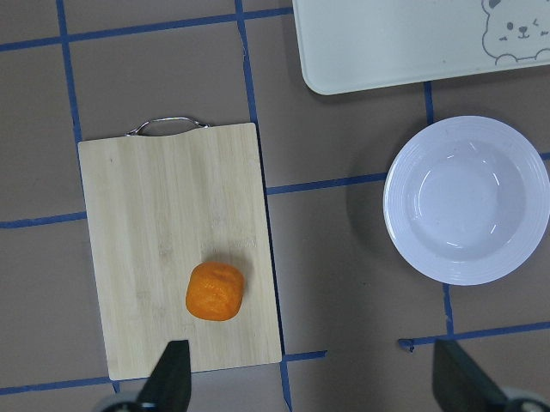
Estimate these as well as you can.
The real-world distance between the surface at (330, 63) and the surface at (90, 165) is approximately 35.3 centimetres.
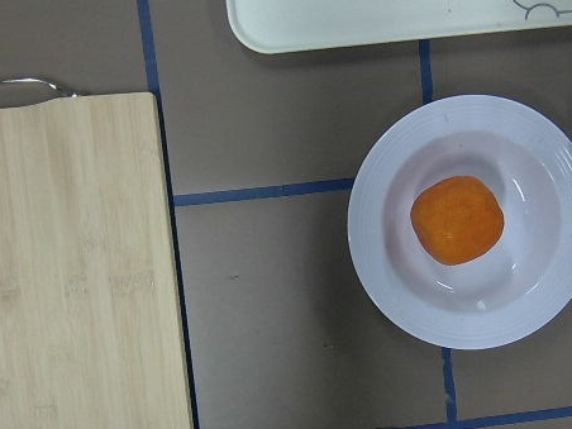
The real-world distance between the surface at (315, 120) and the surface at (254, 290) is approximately 16.2 centimetres.
